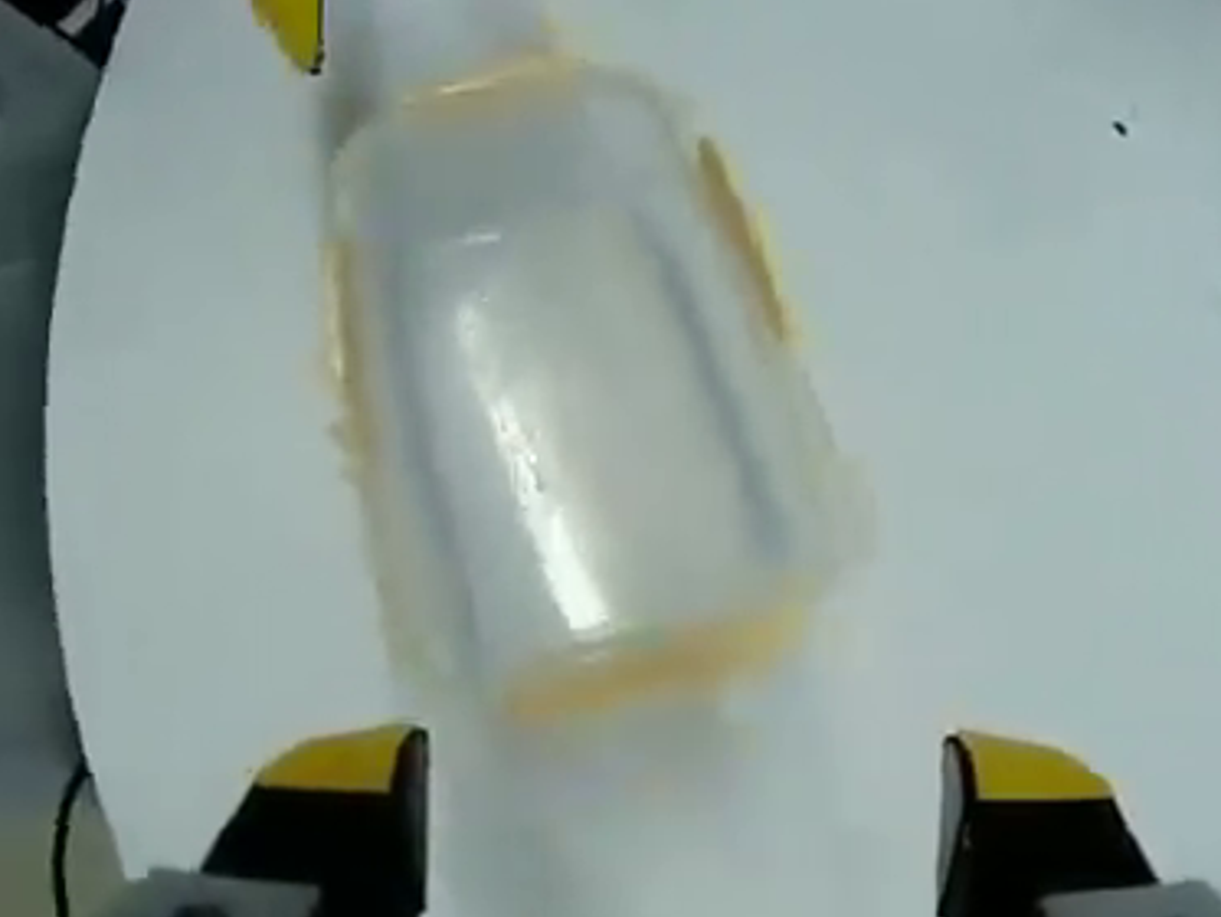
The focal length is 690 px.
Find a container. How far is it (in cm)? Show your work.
Position in the image: (594, 466)
Endpoints: (346, 433), (787, 335)
Size in the image = sqrt((787 - 346)**2 + (433 - 335)**2) = 452 px
Physical size ~ 16.3 cm
Distance from the camera = focal length * physical size / size in the image = 690 * 16.3 / 452 = 24.9 cm
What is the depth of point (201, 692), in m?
0.180
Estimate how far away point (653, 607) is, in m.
0.210
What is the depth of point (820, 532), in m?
0.224
